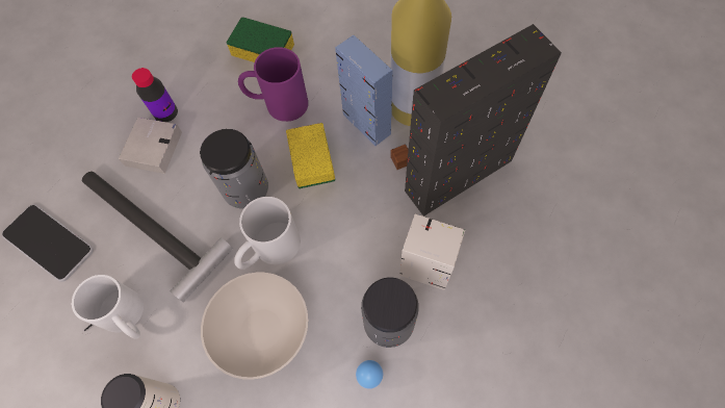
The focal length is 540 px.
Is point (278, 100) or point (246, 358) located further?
point (278, 100)

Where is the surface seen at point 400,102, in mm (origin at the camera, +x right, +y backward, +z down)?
(66, -920, -175)

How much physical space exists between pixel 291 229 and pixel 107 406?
321 millimetres

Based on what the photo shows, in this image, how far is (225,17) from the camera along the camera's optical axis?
109.0 centimetres

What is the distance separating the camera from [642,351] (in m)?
0.800

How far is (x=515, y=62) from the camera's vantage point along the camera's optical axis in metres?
0.665

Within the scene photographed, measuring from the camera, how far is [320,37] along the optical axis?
3.486 ft

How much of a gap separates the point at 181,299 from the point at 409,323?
0.362 metres

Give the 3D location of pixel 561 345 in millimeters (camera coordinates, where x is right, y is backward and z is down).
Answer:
(305, -808, 216)

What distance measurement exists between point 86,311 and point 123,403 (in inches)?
7.82

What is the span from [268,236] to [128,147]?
11.49 inches

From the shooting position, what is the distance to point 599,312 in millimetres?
826

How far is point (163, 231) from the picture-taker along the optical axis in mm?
882

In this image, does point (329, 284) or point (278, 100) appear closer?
point (329, 284)

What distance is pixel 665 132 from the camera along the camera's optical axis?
0.952 m

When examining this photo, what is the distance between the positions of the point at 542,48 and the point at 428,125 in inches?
7.02

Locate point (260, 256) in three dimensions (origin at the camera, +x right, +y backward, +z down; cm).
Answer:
(-15.9, -85.6, 8.2)

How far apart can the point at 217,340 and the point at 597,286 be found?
1.953 feet

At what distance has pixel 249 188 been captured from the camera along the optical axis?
860mm

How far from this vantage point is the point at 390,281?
2.405 ft
